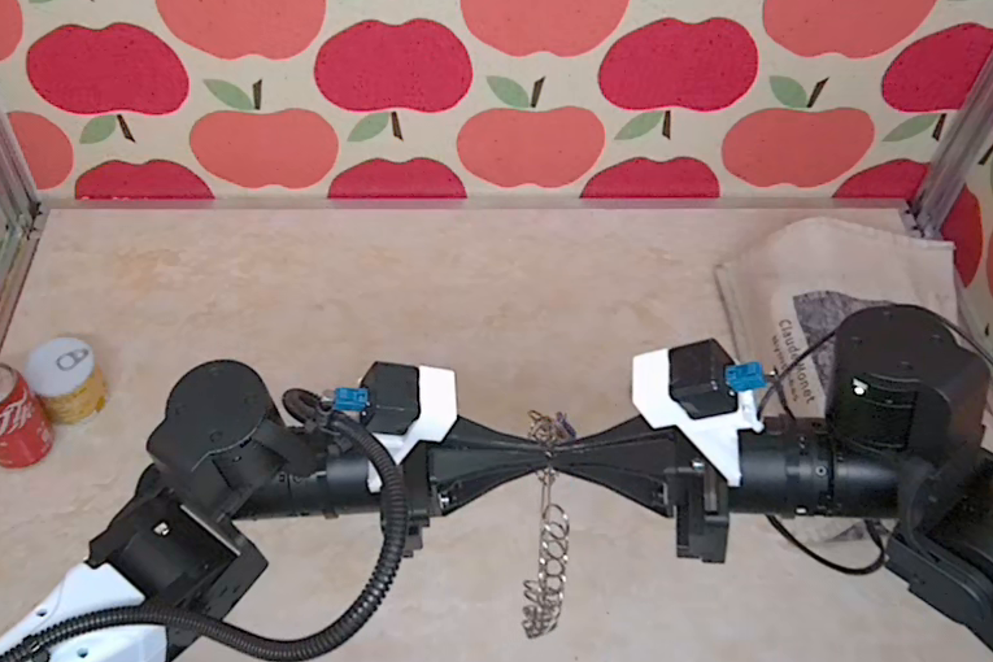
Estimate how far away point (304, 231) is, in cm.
121.7
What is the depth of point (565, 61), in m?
1.132
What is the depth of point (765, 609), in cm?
89.3
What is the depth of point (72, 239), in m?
1.212
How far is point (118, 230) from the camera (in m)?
1.231
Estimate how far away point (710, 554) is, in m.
0.547
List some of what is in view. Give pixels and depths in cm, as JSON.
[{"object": "yellow can white lid", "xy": [64, 371], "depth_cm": 101.2}, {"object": "red soda can", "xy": [12, 422], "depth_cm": 93.1}]
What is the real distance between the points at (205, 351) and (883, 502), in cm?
76.7
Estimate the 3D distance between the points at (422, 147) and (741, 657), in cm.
69.6
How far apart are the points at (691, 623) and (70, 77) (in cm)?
91.6
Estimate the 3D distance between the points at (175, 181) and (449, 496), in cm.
79.7
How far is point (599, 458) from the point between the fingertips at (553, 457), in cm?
3.5
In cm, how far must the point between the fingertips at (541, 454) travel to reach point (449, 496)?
6.4
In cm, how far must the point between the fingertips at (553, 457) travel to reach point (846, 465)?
16.5
